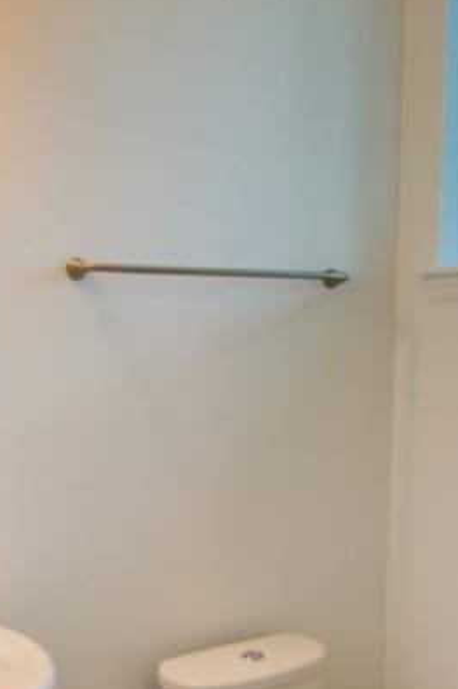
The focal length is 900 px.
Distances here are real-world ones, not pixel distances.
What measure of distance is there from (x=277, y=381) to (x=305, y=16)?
0.75 metres

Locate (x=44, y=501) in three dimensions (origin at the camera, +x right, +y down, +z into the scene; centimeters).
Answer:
(-34, 29, 167)

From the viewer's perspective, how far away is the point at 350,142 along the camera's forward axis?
1.99 meters

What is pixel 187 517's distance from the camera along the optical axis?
1822mm

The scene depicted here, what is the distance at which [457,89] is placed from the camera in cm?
193

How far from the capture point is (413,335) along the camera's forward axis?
2010 millimetres

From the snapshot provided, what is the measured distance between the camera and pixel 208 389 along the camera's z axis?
6.01ft

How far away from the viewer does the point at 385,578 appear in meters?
2.08

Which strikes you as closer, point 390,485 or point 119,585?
point 119,585

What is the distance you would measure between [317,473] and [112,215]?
28.0 inches

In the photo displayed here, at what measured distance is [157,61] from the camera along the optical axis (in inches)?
69.4

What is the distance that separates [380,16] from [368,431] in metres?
0.90

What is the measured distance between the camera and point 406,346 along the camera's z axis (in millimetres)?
2030

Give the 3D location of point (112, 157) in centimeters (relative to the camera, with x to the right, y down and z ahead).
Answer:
(-21, -34, 172)

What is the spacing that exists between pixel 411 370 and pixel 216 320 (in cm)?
48

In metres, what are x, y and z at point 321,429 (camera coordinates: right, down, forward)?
(0.21, 0.19, 1.97)

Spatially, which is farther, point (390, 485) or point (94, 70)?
point (390, 485)

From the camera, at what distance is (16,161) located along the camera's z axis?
1634 millimetres

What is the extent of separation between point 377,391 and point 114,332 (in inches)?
25.6

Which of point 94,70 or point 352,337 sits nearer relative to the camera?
point 94,70

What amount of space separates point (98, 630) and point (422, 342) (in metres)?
0.92
